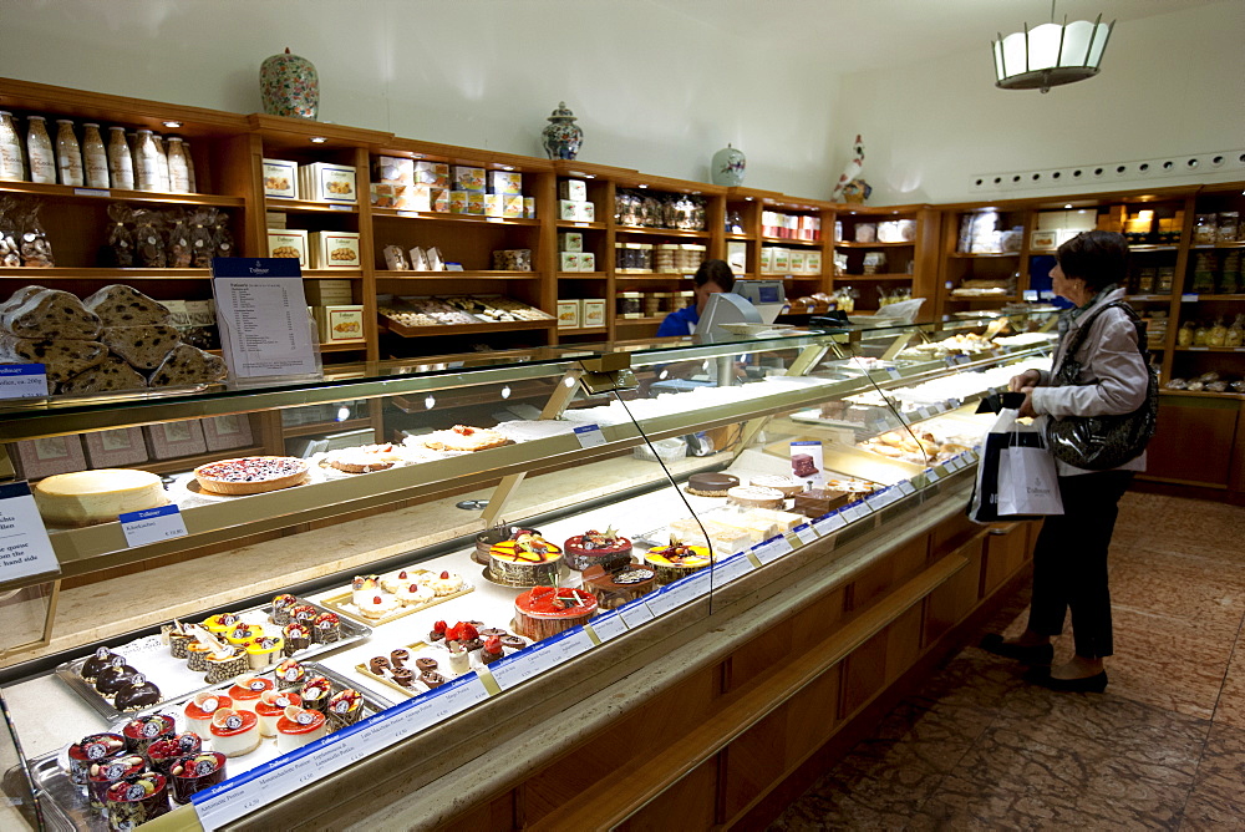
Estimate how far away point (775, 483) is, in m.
3.117
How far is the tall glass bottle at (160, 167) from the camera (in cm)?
394.1
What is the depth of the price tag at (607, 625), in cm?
193.4
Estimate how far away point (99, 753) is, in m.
1.416
